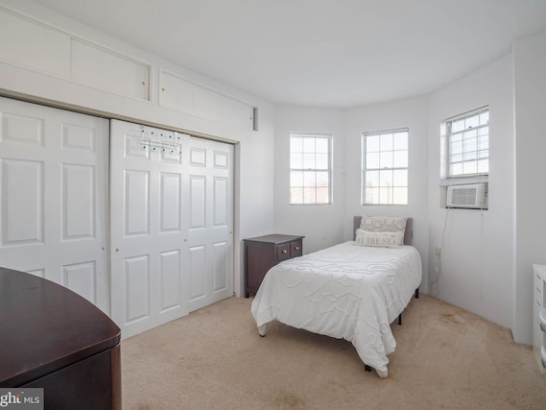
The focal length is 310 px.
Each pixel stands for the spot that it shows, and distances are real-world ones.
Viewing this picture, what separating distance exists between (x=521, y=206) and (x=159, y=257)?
3376mm

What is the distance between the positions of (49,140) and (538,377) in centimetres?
398

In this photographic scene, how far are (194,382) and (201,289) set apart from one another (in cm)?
151

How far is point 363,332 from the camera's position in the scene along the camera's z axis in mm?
2204

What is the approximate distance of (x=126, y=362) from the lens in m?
2.43

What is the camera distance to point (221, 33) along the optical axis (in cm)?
263

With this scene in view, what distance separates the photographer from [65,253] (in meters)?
2.49

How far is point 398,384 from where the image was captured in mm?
2052

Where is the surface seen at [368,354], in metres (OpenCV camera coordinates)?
(0.68, 1.06, 2.15)

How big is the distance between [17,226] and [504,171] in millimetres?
4219

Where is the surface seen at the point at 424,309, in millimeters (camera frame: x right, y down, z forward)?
(1755, 1208, 3468)

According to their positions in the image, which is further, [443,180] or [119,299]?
[443,180]

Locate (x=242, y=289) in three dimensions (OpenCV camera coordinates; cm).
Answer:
(-40, 110, 402)

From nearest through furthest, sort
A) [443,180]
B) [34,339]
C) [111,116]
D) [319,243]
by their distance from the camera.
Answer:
[34,339], [111,116], [443,180], [319,243]

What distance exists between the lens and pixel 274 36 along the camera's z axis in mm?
2663

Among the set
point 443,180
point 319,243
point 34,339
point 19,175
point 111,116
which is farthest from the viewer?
point 319,243

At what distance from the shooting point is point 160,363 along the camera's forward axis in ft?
7.90

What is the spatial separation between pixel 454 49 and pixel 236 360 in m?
3.38

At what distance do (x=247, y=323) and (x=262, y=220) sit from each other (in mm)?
1571

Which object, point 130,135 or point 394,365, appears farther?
point 130,135

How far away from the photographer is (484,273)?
3.22 metres

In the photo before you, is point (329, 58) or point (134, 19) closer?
point (134, 19)

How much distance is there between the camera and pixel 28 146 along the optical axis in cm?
230
